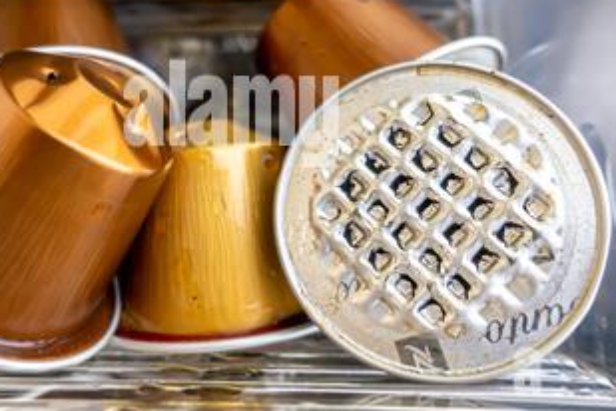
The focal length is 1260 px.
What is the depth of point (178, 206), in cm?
15.2
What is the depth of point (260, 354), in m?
0.158
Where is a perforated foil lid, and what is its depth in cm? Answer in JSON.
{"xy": [443, 220], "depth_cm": 14.6}
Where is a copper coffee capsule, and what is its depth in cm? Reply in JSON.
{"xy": [14, 216], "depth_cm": 13.7}
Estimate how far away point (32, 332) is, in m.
0.145
